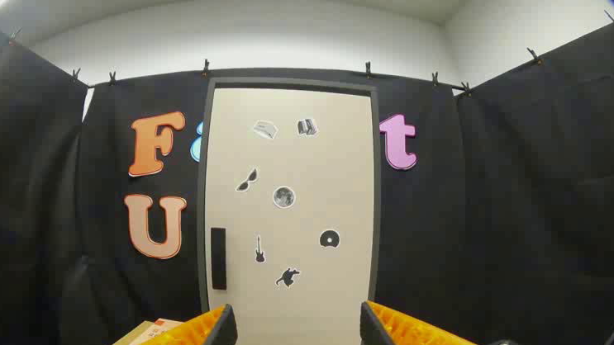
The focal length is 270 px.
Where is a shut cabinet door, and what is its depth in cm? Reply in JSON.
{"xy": [291, 218], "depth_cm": 54.2}
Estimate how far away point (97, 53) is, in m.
1.24
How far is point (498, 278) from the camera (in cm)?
84.2
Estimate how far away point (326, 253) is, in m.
0.55
